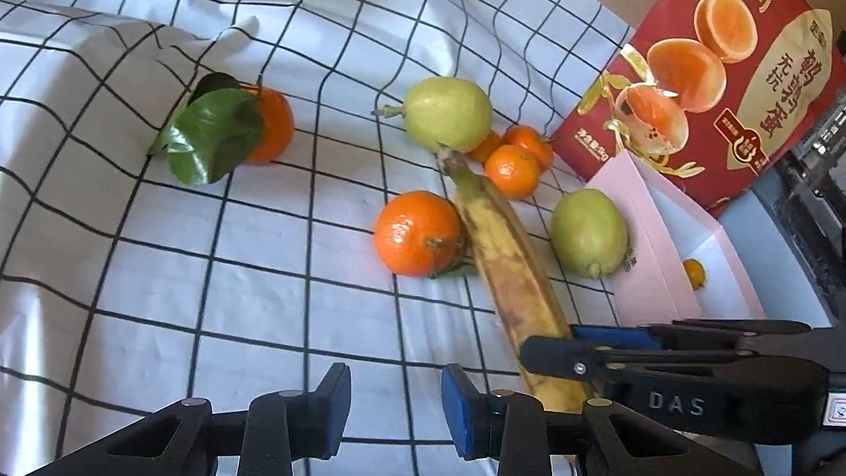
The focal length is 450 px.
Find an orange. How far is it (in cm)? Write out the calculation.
Position in the image: (417, 232)
Edge pixels: (373, 234), (462, 234)
Size in pixels = 462 - 373 = 89 px
Real size: about 4.6 cm
Depth = focal length * real size / size in pixels = 450 * 4.6 / 89 = 23.3 cm
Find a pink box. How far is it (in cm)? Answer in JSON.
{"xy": [641, 199], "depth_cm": 33.0}
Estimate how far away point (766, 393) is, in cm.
9.3
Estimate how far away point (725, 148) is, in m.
0.363
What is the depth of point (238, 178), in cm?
22.7
